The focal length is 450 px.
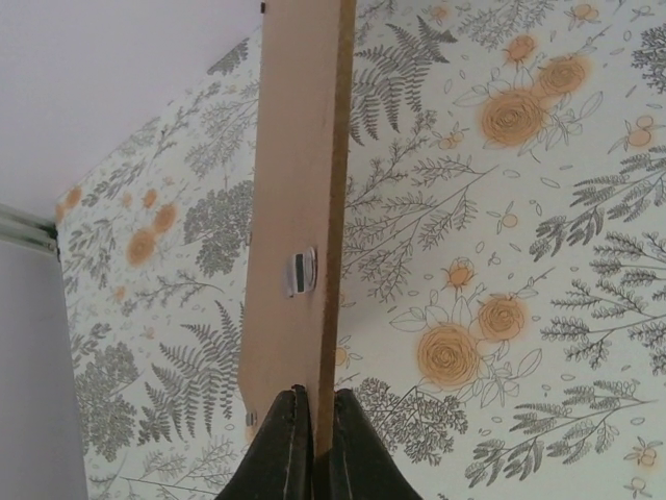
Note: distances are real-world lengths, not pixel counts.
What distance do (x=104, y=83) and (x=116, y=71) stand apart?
0.76 inches

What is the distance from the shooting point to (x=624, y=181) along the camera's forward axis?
28.2 cm

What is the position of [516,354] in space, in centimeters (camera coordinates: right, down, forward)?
(11.2, 6.4, 28.1)

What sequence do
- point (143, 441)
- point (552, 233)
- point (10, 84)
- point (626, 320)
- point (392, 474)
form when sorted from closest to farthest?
point (392, 474)
point (626, 320)
point (552, 233)
point (143, 441)
point (10, 84)

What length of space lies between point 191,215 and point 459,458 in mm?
314

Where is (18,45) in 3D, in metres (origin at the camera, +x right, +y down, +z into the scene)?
(-0.288, -0.187, 0.392)

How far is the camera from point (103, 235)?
0.492m

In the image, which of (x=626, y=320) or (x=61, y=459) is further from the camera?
(x=61, y=459)

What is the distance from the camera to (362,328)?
32.8 cm

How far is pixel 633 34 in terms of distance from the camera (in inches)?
11.99

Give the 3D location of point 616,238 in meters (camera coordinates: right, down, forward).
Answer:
(0.168, -0.007, 0.275)

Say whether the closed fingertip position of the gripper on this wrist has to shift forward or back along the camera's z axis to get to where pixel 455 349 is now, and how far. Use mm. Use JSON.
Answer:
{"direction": "forward", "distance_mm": 202}

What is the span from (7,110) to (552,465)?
1.817 ft

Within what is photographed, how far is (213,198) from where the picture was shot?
0.431 meters

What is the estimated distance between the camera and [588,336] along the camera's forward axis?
267 mm

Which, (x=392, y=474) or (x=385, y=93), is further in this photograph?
(x=385, y=93)

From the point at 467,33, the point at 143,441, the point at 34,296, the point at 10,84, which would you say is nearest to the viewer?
the point at 467,33

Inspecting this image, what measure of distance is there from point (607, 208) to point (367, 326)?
16.9cm

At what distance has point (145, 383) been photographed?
1.324 ft

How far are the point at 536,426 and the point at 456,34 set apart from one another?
292mm

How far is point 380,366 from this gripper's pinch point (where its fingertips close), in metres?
0.227

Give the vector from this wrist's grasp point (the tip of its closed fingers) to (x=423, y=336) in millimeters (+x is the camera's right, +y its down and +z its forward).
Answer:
(64, 24, 213)

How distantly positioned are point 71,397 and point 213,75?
0.378 m

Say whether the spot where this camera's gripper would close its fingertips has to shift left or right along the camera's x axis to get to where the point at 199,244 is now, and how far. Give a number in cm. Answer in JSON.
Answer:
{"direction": "left", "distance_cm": 12.4}

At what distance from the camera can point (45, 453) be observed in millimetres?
428

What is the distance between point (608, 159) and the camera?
29.0 centimetres

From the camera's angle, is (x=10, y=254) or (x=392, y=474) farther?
(x=10, y=254)
